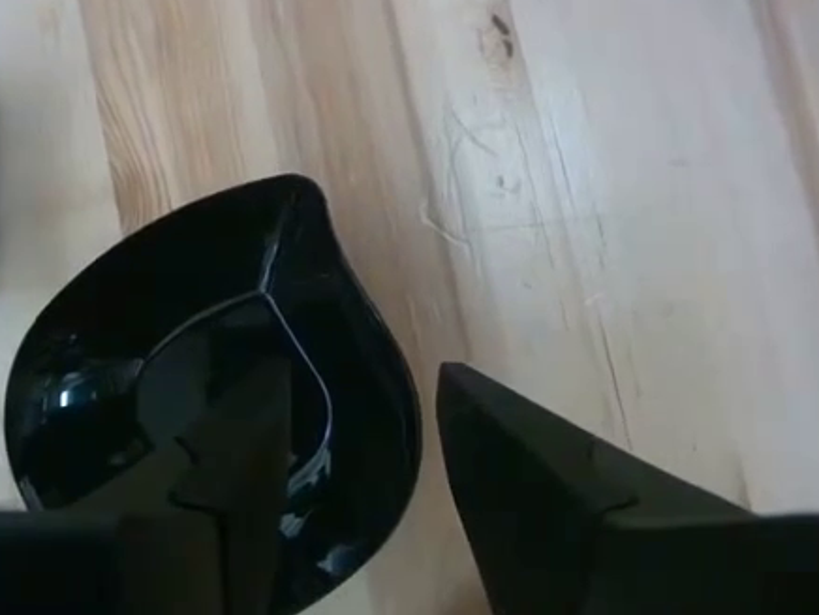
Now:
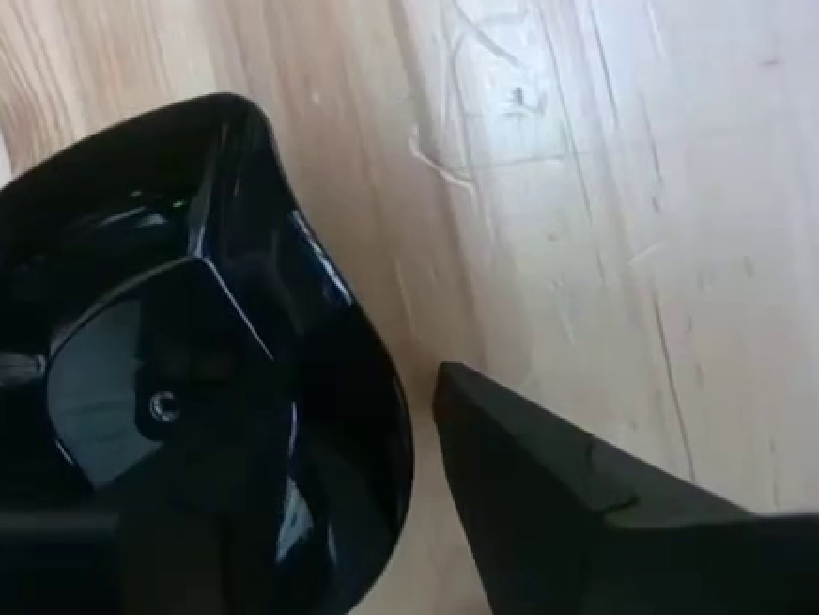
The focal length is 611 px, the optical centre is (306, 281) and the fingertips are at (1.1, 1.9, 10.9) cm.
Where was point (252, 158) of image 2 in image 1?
[309, 222]
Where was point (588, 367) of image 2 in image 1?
[555, 383]
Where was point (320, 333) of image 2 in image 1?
[352, 354]
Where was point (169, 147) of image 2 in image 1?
[248, 213]
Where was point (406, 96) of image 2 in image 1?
[418, 179]
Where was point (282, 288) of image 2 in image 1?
[325, 319]
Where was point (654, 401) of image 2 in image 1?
[605, 411]
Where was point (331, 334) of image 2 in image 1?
[362, 354]
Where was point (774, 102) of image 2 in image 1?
[685, 192]
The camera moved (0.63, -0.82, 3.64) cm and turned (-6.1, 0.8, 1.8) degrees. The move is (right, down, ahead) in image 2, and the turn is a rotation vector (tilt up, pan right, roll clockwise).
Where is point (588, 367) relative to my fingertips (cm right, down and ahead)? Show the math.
Match in image 1: (555, 383)
Lens distortion: small
Corrected for the turn = (555, 383) rotated by (6.1, -0.8, -1.8) degrees = (544, 309)
Parallax in y = 309 - 367 = -58 px
Pixels from centre = 309 - 281 = 28 px
Depth = (focal length * move down - pixels from centre * move ahead) / parallax = (611 * (-0.82) - 28 * 3.64) / (-58) = (-501.02 - 101.92) / (-58) = -602.94 / (-58) = 10.4 cm
Right of the camera = (x - centre x) * depth / focal length = (588 - 306) * 10.4 / 611 = 4.8 cm
Down from the camera = (y - centre y) * depth / focal length = (367 - 281) * 10.4 / 611 = 1.5 cm
From the fingertips = (right, down, depth) - fingertips = (4.8, 1.5, 10.4) - (1.1, 1.9, 10.9) = (3.7, -0.4, -0.5) cm
If I closed now, would that point be between the fingertips? maybe
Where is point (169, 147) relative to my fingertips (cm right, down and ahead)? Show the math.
Match in image 1: (248, 213)
Lens distortion: small
Corrected for the turn = (248, 213) rotated by (6.1, -0.8, -1.8) degrees = (235, 148)
Parallax in x = 235 - 169 = 66 px
Pixels from centre = 235 - 306 = -71 px
Depth = (focal length * move right - pixels from centre * move ahead) / parallax = (611 * 0.63 - (-71) * 3.64) / 66 = (384.93 - (-258.44)) / 66 = 643.37 / 66 = 9.7 cm
Right of the camera = (x - centre x) * depth / focal length = (169 - 306) * 9.7 / 611 = -2.2 cm
Down from the camera = (y - centre y) * depth / focal length = (147 - 281) * 9.7 / 611 = -2.1 cm
From the fingertips = (right, down, depth) - fingertips = (-2.2, -2.1, 9.7) - (1.1, 1.9, 10.9) = (-3.3, -4.0, -1.2) cm
If I closed now, would that point be between the fingertips? no
